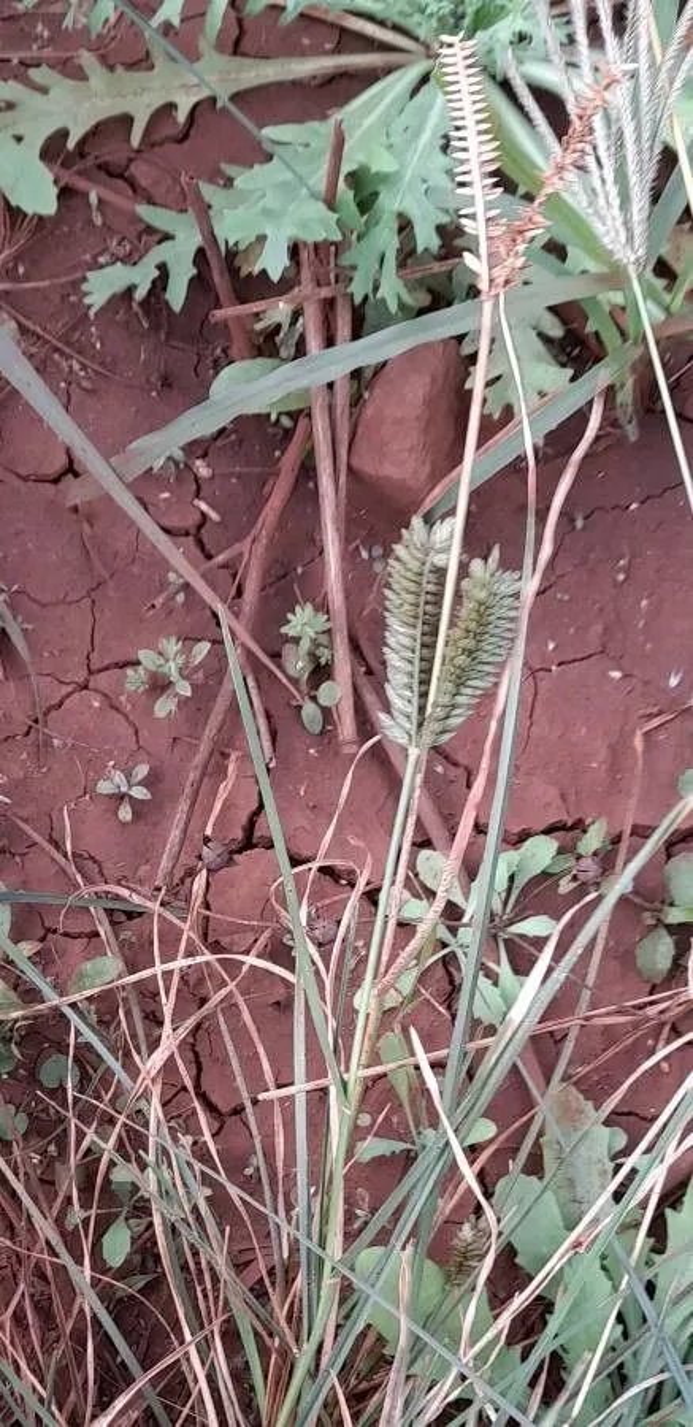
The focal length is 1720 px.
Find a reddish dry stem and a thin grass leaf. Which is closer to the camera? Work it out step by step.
Reddish dry stem: pixel (245, 615), depth ≈ 51.9 cm
Thin grass leaf: pixel (343, 367), depth ≈ 42.7 cm
Comparison: 42.7 < 51.9
Answer: thin grass leaf
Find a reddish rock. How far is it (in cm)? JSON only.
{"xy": [411, 424], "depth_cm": 50.6}
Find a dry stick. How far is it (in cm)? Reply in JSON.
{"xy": [329, 468], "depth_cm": 51.3}
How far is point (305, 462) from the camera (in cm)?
53.2
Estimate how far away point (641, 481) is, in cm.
52.6
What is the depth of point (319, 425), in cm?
51.2
